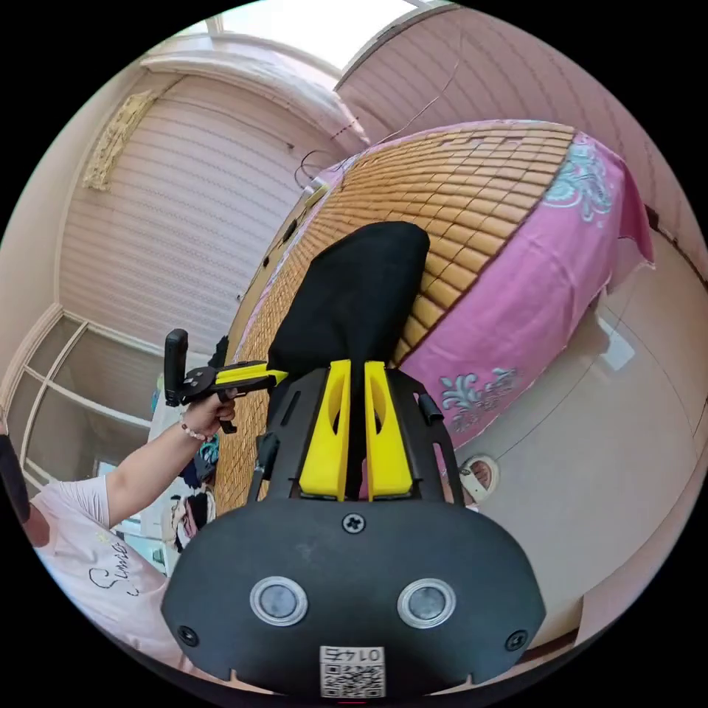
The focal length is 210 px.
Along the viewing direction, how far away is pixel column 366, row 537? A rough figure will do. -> 4 centimeters
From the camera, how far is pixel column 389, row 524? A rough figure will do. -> 4 centimeters
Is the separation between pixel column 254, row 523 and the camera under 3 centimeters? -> no
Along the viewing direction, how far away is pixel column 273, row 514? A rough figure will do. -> 4 centimeters
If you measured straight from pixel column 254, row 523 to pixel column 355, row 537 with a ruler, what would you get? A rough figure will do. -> 3 centimeters
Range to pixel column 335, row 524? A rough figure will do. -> 4 centimeters
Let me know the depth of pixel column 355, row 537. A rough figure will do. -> 4 centimeters
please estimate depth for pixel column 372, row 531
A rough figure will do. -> 4 centimeters
